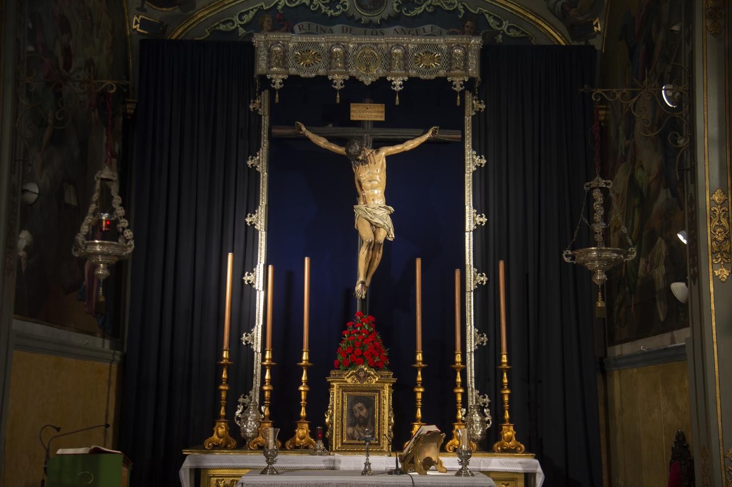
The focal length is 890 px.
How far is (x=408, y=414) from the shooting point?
28.3ft

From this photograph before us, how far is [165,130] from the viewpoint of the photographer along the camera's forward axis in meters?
8.96

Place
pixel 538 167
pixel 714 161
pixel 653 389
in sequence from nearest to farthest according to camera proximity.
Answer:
pixel 714 161
pixel 653 389
pixel 538 167

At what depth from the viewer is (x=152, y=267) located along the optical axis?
869cm

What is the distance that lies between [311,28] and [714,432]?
590 centimetres

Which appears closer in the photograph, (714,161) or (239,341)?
(714,161)

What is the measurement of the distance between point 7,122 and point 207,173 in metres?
2.90

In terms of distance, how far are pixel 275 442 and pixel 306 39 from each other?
172 inches

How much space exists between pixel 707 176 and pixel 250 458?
4.30m

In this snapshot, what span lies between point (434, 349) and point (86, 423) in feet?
10.9

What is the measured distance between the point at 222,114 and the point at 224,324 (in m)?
2.29

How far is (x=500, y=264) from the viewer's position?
27.0 feet

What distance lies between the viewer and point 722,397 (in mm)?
5926

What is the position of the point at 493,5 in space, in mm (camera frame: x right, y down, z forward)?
(1390, -2594, 9648)

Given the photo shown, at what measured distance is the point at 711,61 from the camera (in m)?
6.20

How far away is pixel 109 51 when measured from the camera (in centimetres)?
879

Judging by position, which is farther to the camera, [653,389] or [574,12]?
[574,12]

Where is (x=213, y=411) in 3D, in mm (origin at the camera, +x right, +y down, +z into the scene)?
(-1452, 1601, 8430)

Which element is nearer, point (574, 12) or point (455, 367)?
point (455, 367)

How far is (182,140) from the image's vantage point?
354 inches

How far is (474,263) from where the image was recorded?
884 centimetres

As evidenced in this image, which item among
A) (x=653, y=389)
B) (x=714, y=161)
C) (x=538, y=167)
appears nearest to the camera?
(x=714, y=161)

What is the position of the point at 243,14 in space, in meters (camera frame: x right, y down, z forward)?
(-1.33, -2.49, 9.62)
